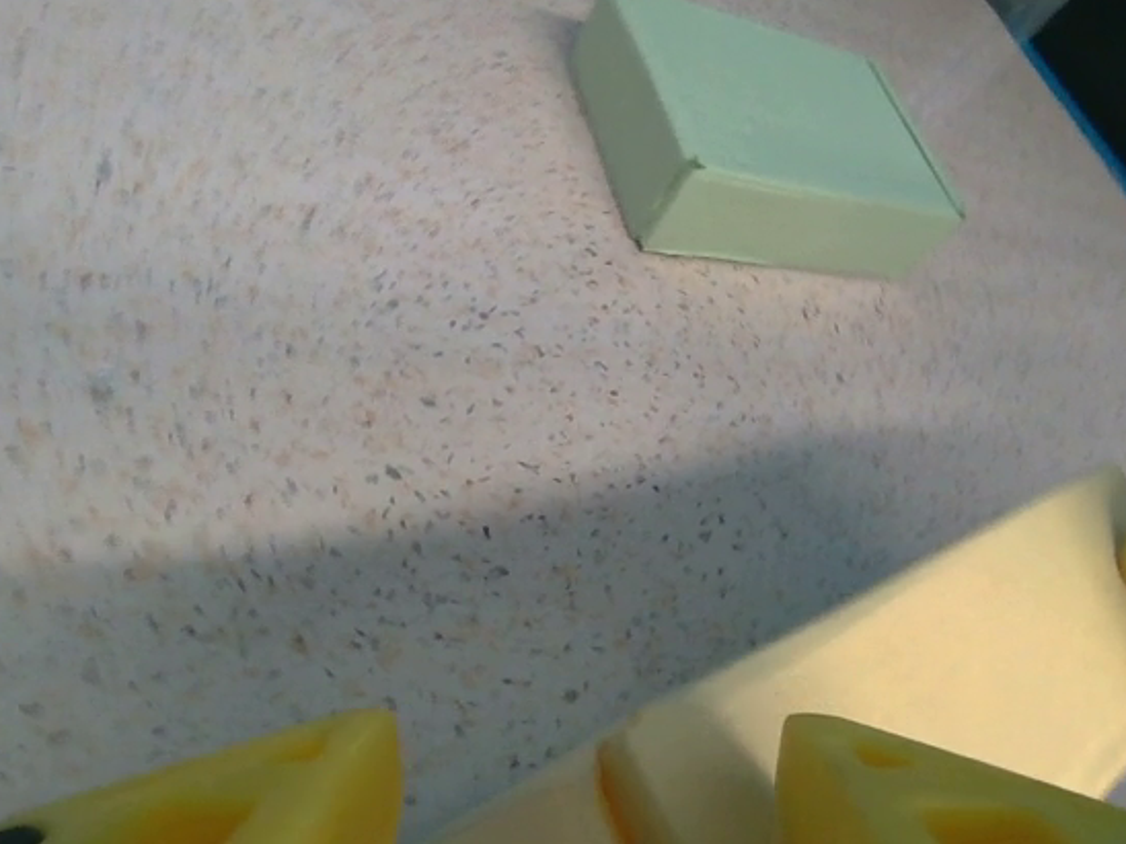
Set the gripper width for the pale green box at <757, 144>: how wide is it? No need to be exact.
17 centimeters
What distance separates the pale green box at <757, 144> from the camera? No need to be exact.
30 centimeters
